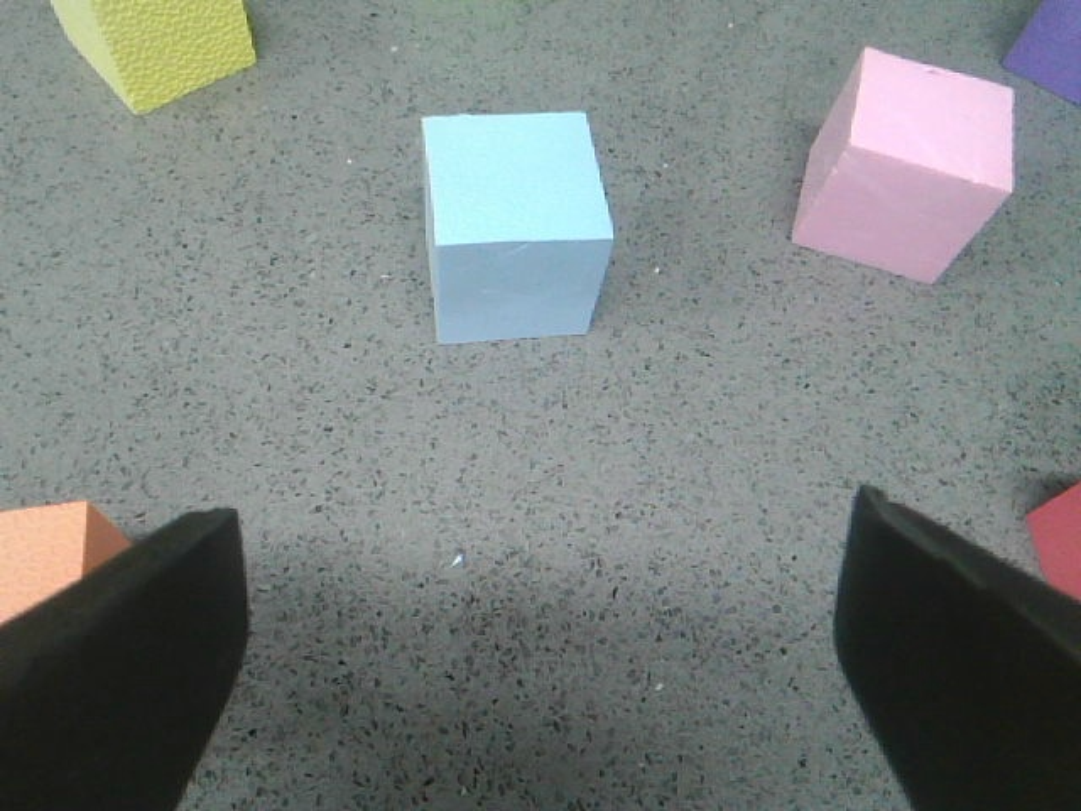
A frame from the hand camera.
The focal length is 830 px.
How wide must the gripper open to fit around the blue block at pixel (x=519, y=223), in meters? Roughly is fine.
0.06 meters
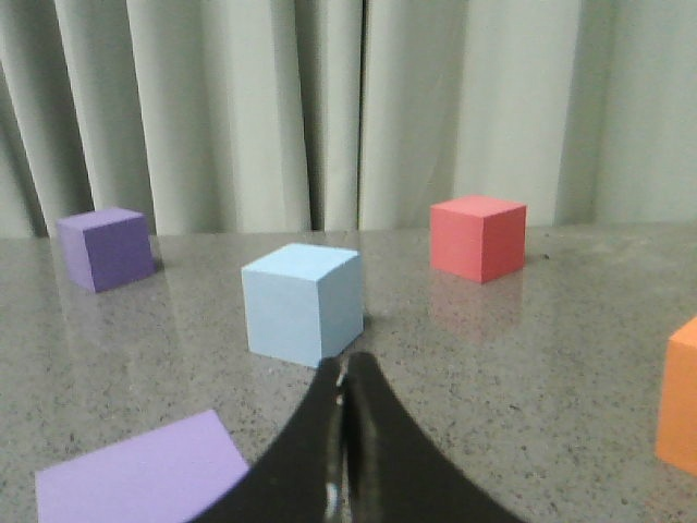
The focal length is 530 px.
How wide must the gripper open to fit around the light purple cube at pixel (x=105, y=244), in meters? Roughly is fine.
0.08 meters
